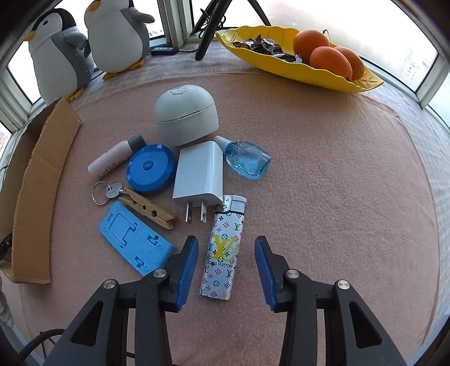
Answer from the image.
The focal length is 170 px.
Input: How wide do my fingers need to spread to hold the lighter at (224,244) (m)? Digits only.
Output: 0.023
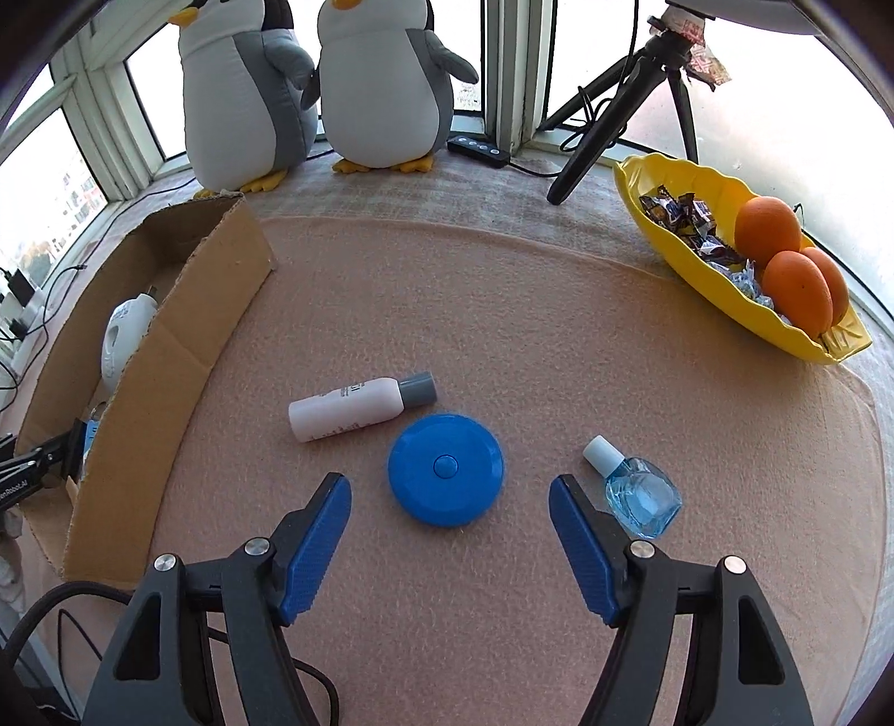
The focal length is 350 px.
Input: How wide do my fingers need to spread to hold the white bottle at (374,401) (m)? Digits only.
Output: 0.020
